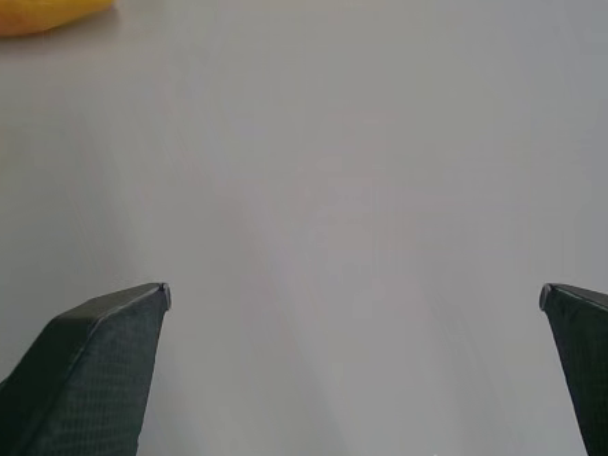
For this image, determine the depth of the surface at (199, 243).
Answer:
21.3cm
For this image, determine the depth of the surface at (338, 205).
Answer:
22.8cm
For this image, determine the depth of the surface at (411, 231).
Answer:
22.4cm
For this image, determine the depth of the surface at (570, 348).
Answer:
9.0cm
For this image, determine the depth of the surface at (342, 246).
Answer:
21.7cm
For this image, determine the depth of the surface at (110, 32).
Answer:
27.5cm
